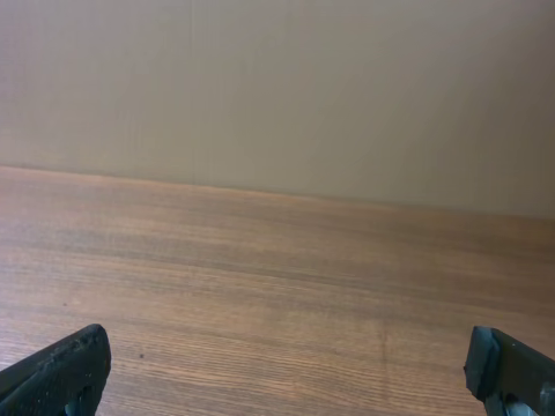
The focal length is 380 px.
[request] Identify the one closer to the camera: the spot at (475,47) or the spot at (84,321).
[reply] the spot at (84,321)
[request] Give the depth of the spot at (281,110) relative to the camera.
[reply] ~58.3cm
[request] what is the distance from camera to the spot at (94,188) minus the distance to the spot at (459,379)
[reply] ~30.9cm
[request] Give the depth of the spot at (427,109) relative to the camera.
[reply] ~55.2cm
